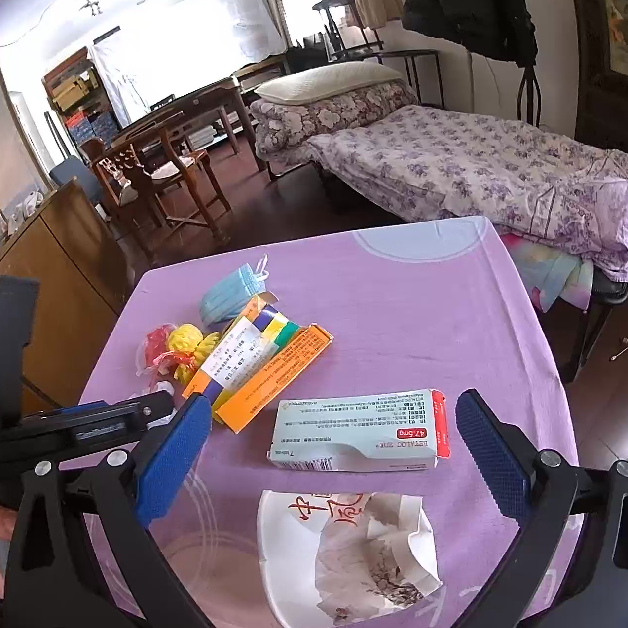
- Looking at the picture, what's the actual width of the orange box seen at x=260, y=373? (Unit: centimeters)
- Around 2 cm
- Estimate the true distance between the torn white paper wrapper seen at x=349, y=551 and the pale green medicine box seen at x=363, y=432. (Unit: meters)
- Around 0.07 m
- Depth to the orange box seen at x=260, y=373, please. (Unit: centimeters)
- Around 21 cm
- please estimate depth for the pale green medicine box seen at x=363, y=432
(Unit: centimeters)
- Around 17 cm
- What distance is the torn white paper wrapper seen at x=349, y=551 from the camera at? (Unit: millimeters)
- Around 117 mm
